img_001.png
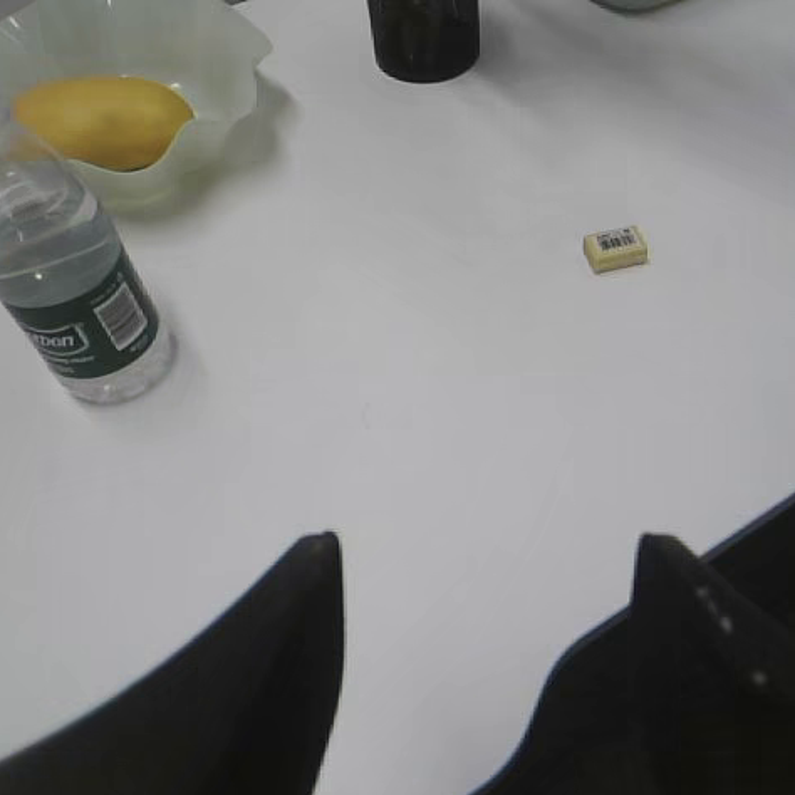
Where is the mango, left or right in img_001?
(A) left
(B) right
(A)

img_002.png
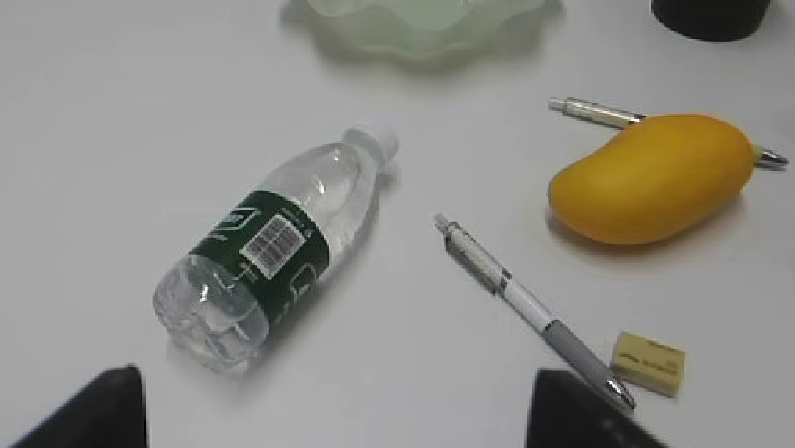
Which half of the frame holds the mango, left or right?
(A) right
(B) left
(A)

